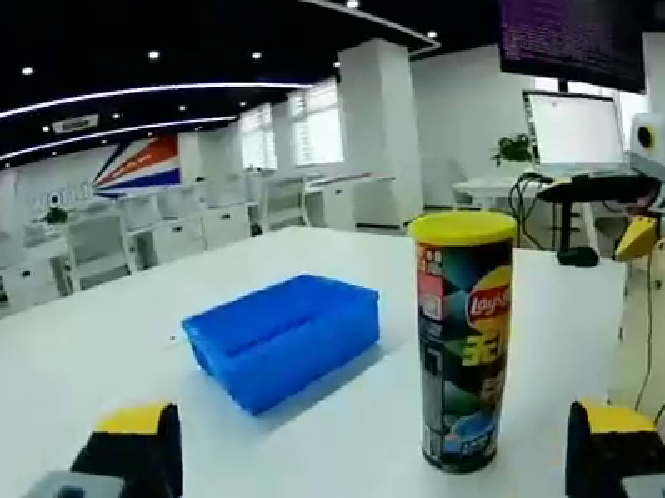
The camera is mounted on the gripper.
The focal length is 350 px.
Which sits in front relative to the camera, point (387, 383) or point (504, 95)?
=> point (387, 383)
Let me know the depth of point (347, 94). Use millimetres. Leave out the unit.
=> 4712
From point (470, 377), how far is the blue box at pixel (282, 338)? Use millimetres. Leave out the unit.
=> 214
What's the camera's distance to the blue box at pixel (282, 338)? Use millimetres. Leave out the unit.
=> 369
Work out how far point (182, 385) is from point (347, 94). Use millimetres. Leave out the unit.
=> 4930
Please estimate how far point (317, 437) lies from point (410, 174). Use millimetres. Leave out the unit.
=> 4631
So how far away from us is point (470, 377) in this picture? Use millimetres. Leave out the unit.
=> 212
